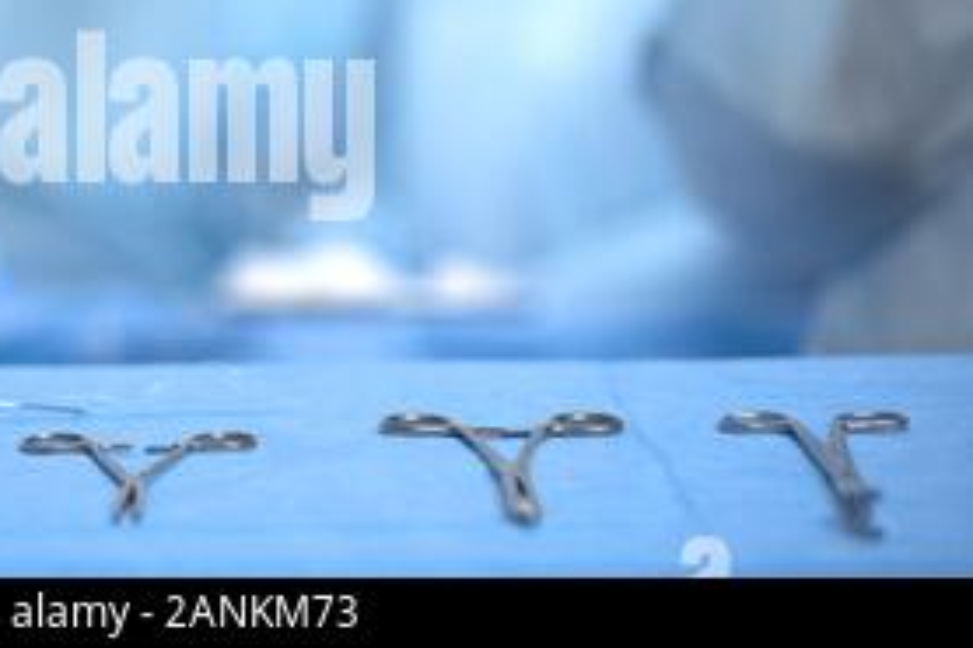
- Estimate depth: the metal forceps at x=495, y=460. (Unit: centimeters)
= 156
